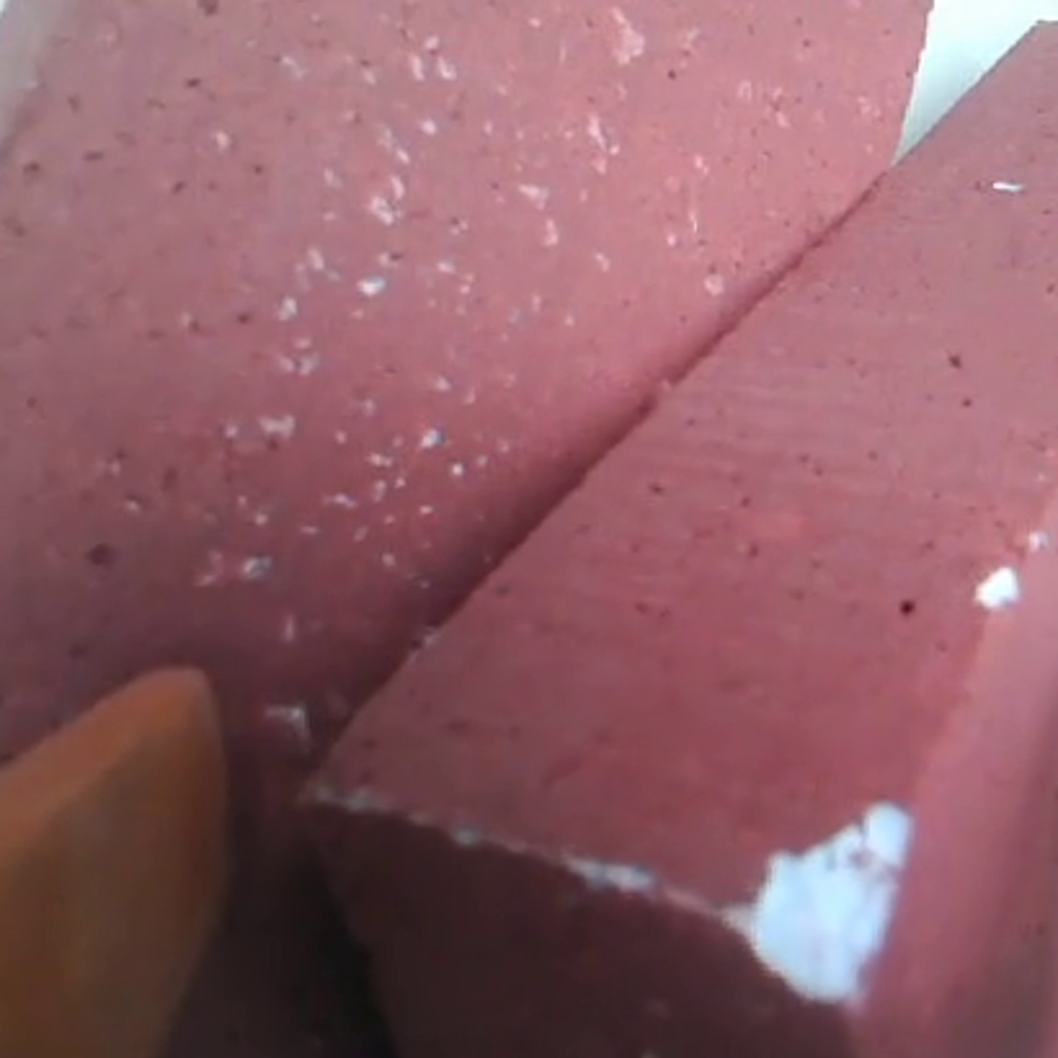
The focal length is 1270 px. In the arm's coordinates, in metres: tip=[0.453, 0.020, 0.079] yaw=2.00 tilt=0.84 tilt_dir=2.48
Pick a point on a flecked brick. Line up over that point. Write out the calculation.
Flecked brick: pixel (396, 169)
Where the gripper would land: (681, 767)
Offset right in the image ≈ -0.003 m
Offset up in the image ≈ 0.062 m
Image right, in the arm's axes = (cos(yaw), sin(yaw)) = (cos(2.00), sin(2.00)) = (-0.416, 0.909)
Image up, in the arm's axes = (-sin(yaw), cos(yaw)) = (-0.909, -0.416)
Move = offset right × image right + offset up × image up = -0.003 × (-0.416, 0.909) + 0.062 × (-0.909, -0.416) = (-0.055, -0.029) m
Goal = tip + move = (0.453, 0.020) + (-0.055, -0.029) = (0.398, -0.009) m
Length of the move = √((-0.055)² + (-0.029)²) = 0.062 m
Lined up before moving (within 0.02 m)? 0.062 ≥ 0.02, so no
